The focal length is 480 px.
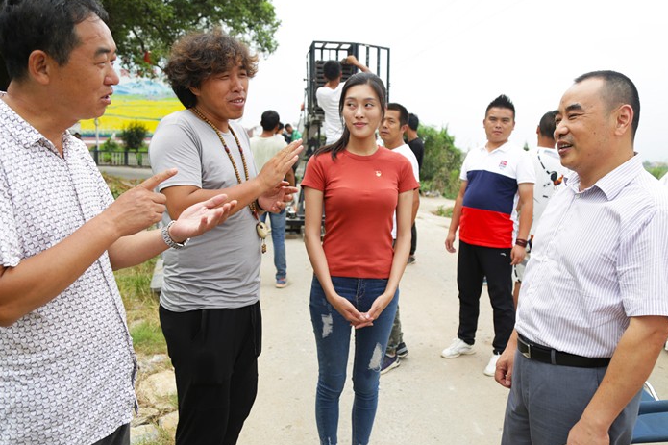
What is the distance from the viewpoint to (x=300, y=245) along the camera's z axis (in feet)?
26.7

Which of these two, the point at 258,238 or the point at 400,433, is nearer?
the point at 258,238

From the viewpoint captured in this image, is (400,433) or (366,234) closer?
(366,234)

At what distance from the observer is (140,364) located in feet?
12.4

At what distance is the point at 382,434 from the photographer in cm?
300

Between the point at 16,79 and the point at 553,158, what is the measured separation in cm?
406

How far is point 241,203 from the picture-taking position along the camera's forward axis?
1.86 meters

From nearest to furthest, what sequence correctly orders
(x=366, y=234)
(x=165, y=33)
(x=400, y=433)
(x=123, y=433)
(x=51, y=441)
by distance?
(x=51, y=441)
(x=123, y=433)
(x=366, y=234)
(x=400, y=433)
(x=165, y=33)

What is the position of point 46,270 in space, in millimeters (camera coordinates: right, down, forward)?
(-682, 115, 1154)

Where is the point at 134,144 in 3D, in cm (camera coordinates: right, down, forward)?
(-1279, -498, 3107)

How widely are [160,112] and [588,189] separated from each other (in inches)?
1180

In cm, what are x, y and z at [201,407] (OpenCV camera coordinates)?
(-54, 76, 197)

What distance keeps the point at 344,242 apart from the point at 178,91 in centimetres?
102

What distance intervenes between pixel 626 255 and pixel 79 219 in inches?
64.3

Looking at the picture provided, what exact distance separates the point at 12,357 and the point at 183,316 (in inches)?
29.9

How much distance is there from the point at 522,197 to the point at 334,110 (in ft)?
8.15

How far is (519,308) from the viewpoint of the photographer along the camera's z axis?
186cm

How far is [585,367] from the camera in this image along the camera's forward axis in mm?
1560

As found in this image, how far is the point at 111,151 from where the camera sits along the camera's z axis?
31.8 m

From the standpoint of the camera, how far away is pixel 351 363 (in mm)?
3996

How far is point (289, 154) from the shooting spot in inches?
77.2

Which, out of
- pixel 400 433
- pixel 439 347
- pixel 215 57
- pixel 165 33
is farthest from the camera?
pixel 165 33

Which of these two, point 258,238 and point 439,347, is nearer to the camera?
point 258,238
